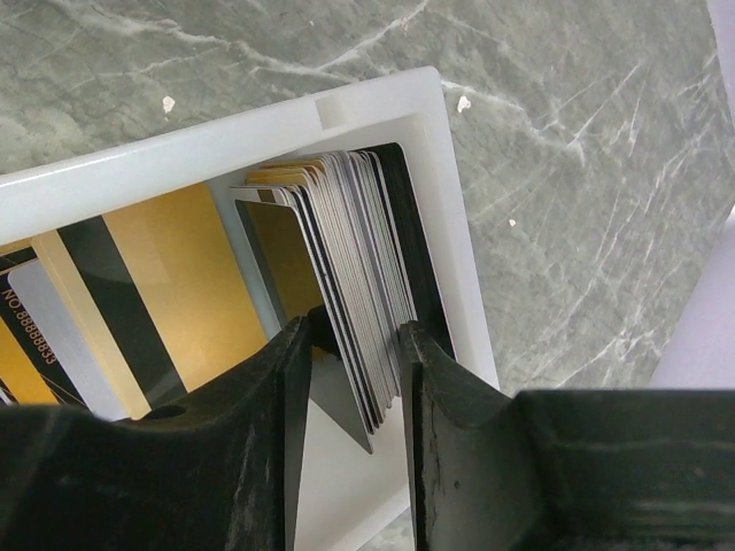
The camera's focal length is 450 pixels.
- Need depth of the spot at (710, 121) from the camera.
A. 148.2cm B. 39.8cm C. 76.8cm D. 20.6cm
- B
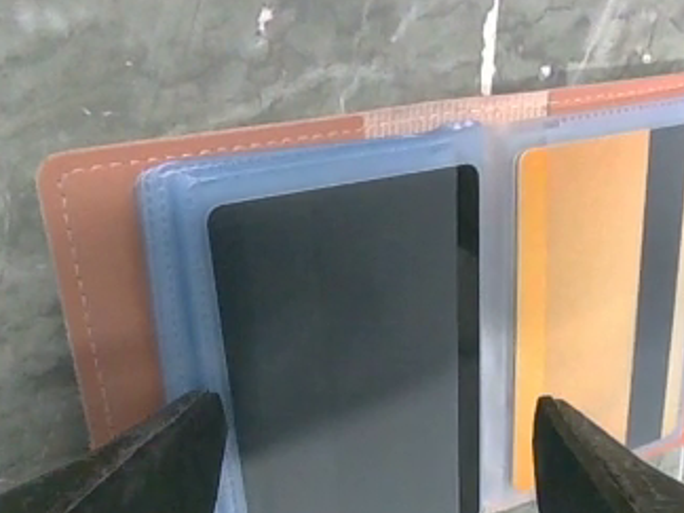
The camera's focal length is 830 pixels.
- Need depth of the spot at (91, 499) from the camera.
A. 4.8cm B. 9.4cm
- B
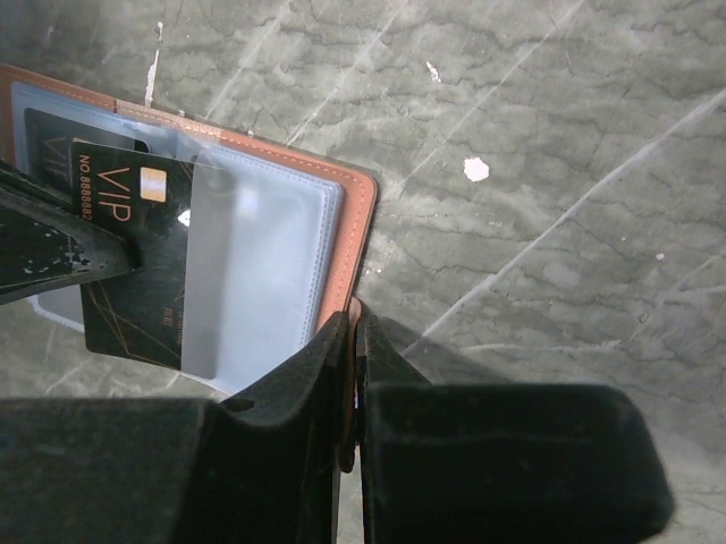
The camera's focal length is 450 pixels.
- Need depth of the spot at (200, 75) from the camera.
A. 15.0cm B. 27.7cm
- A
